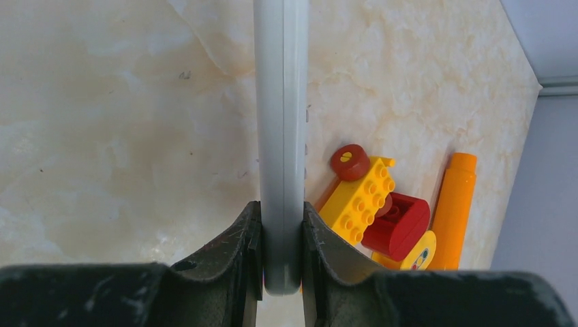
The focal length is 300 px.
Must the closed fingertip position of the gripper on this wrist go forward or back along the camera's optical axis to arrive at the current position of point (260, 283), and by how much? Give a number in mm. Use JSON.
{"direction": "back", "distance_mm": 31}

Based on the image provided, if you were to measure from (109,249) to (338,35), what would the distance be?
199 mm

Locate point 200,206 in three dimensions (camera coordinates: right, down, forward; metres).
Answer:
(-0.052, 0.024, 0.171)

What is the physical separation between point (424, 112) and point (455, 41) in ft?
0.303

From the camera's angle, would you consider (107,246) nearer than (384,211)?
Yes

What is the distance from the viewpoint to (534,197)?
51.0 centimetres

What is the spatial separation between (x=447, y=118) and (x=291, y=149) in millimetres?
289

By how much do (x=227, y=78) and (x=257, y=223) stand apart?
96mm

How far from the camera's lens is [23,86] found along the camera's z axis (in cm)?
11.9

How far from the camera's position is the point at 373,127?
0.254 metres

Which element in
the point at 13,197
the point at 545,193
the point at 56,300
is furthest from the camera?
the point at 545,193

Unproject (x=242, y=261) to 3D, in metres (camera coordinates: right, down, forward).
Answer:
(-0.013, 0.026, 0.080)

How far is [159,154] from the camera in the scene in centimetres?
15.4

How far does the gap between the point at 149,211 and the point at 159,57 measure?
7.9cm

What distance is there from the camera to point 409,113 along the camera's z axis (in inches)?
11.15

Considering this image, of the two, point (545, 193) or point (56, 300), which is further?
point (545, 193)

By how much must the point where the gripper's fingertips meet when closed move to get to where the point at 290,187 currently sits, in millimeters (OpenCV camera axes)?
(5, -13, -40)

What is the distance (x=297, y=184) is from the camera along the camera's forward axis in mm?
110

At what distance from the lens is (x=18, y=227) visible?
0.124 meters

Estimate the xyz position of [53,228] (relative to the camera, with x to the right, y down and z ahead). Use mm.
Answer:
(-106, 28, 131)

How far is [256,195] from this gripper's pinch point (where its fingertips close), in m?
0.047

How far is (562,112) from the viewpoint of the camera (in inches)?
20.41

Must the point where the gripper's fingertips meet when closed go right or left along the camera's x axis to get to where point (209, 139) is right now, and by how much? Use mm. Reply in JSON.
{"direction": "left", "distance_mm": 42}

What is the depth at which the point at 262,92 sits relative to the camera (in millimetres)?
97

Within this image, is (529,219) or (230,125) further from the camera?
(529,219)

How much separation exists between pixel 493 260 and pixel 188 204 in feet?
1.814

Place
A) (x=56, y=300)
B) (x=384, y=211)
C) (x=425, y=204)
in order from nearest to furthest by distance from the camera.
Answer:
(x=56, y=300) → (x=384, y=211) → (x=425, y=204)
